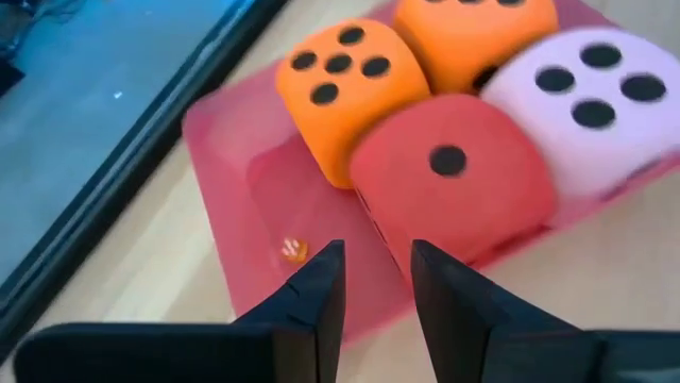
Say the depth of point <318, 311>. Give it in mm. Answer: About 63 mm from the camera.
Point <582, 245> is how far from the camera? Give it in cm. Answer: 22.0 cm or so.
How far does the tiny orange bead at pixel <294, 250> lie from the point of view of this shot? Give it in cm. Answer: Its depth is about 24.9 cm.
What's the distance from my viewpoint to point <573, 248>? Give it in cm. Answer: Roughly 22.0 cm from the viewpoint.
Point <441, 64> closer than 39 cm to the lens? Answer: Yes
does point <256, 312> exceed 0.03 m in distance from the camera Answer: Yes
